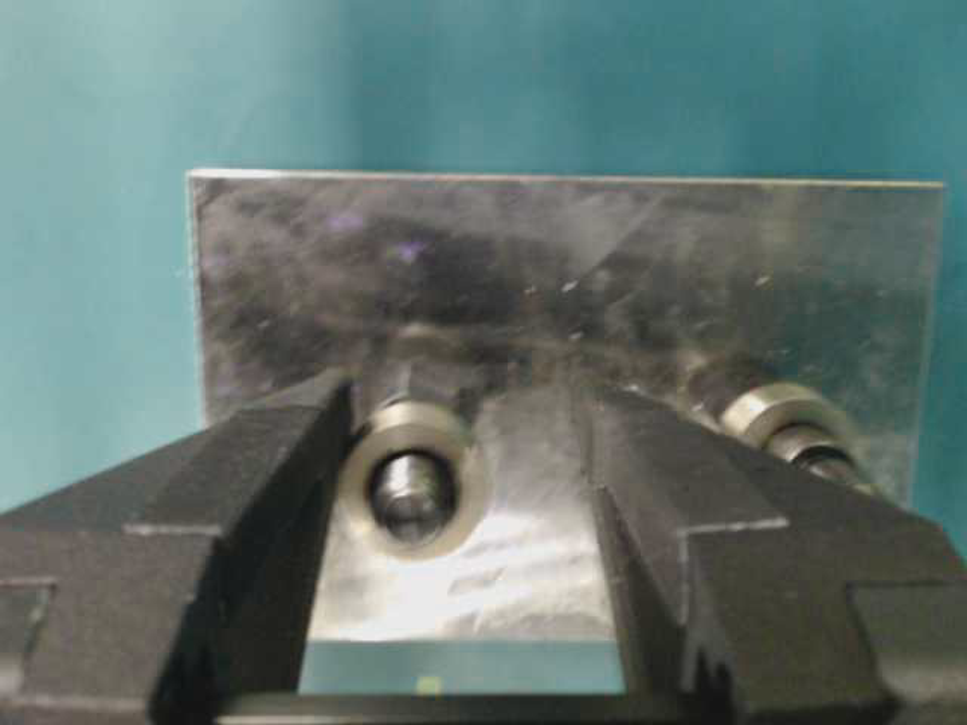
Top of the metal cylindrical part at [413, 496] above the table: 0.080m.
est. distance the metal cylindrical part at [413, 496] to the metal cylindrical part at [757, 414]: 0.069m.
